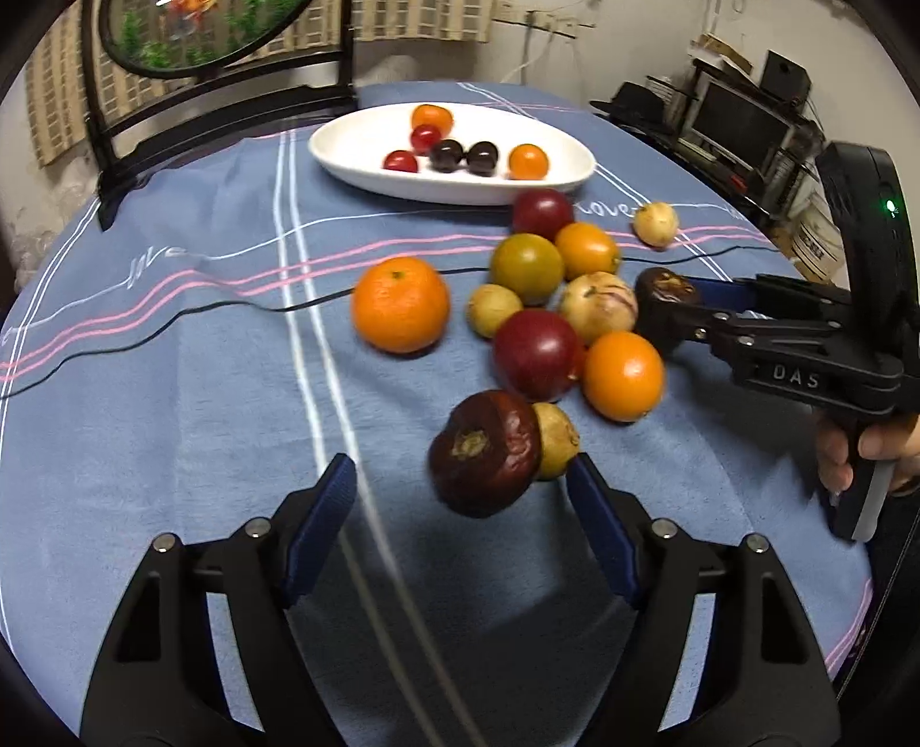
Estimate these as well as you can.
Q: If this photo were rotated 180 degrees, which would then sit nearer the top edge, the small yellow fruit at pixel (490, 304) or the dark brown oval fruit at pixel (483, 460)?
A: The dark brown oval fruit
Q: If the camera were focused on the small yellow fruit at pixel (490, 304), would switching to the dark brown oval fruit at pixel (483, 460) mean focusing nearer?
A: Yes
